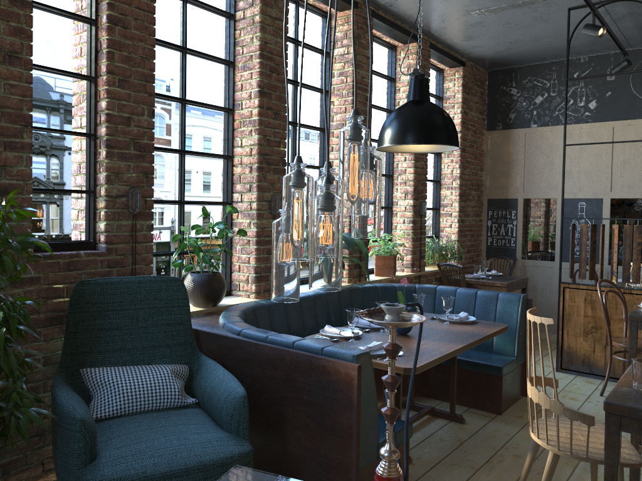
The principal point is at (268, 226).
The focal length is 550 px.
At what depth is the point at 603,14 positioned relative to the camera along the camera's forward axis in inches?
203

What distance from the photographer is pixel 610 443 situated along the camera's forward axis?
85.4 inches

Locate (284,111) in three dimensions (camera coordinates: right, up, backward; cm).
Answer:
(12, 85, -409)

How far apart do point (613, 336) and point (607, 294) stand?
1.20 ft

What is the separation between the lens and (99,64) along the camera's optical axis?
302 cm

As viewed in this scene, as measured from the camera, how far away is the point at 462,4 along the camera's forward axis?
495 cm

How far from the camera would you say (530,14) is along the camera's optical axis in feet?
16.9

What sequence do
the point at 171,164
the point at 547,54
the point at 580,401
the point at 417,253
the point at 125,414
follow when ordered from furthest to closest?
the point at 547,54 > the point at 417,253 > the point at 580,401 > the point at 171,164 > the point at 125,414

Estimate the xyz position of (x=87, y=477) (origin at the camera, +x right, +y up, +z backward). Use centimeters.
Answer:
(-65, -91, -200)

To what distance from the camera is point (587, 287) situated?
4.93m

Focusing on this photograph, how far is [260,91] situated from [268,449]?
2353 millimetres

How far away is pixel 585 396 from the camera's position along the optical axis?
4.41 m

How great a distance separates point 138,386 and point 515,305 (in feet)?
9.97

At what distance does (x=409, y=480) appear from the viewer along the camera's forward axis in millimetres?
2996

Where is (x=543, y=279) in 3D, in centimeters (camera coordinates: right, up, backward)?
(339, -65, -679)

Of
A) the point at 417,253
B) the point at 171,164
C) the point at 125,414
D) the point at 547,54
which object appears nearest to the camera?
the point at 125,414

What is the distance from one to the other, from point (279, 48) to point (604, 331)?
3.72 m

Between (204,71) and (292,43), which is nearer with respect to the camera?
(204,71)

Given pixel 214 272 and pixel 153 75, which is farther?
pixel 214 272

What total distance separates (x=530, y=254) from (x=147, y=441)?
601 cm

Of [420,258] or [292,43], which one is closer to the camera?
[292,43]

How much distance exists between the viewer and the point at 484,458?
10.8ft

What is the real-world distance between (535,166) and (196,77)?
4.87 metres
